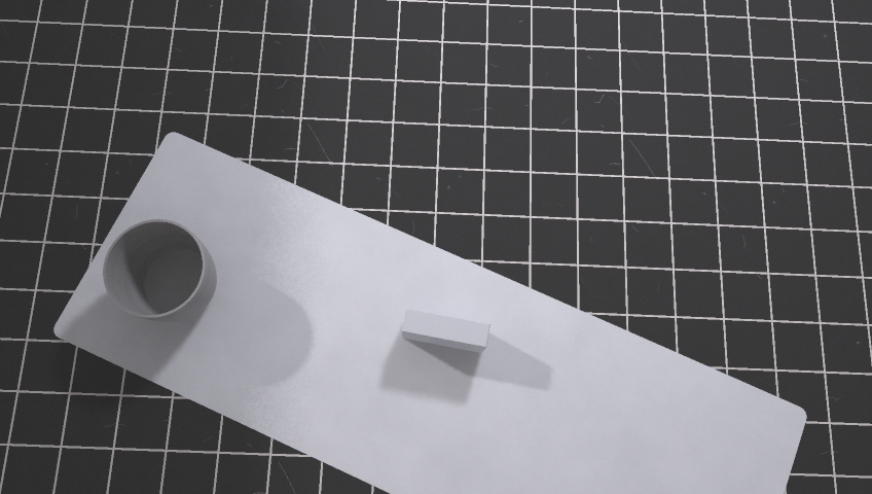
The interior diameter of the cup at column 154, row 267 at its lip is 82 millimetres.
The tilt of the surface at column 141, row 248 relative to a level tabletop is 82 degrees.
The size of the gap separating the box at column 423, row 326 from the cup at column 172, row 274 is 176 millimetres.
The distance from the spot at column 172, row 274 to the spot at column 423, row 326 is 249 millimetres.
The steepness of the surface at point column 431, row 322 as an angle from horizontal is 0 degrees.
